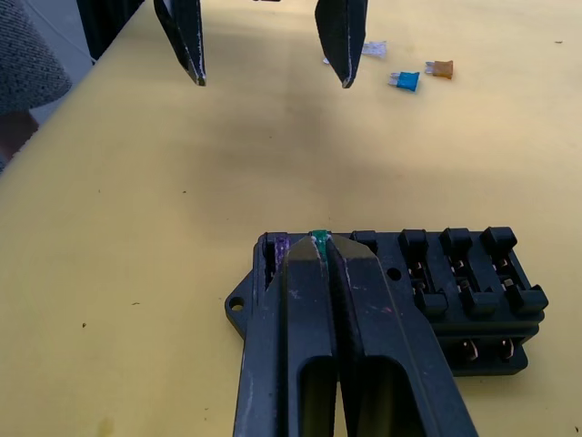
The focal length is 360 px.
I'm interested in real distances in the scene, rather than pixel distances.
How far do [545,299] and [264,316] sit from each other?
0.101 m

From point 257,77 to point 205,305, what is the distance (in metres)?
0.165

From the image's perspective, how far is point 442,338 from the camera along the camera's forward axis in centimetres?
11.8

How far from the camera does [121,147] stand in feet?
0.627

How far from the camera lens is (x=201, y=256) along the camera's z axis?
150mm

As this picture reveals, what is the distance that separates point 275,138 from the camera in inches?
7.95

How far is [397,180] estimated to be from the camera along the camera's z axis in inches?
7.31

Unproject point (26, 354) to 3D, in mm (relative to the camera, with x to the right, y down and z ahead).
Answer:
(-92, 49, 122)

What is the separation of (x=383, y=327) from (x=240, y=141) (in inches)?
6.13

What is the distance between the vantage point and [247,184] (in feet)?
0.585

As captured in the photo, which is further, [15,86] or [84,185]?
[15,86]

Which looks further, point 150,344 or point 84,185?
point 84,185

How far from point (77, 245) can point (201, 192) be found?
0.058 m

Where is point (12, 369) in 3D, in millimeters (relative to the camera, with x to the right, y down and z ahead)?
(-95, 53, 119)

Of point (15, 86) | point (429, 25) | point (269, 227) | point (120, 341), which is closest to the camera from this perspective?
point (120, 341)

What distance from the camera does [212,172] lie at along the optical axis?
182 millimetres

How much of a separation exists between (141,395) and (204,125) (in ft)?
0.467

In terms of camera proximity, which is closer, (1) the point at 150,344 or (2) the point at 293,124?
(1) the point at 150,344

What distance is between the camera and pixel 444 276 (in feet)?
0.412

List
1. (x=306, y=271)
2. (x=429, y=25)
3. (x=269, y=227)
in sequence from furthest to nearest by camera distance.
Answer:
1. (x=429, y=25)
2. (x=269, y=227)
3. (x=306, y=271)

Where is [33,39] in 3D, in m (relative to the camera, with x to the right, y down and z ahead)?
(-0.446, -0.294, 0.606)

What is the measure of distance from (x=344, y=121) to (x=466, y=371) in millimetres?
147

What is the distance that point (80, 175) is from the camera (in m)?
0.177
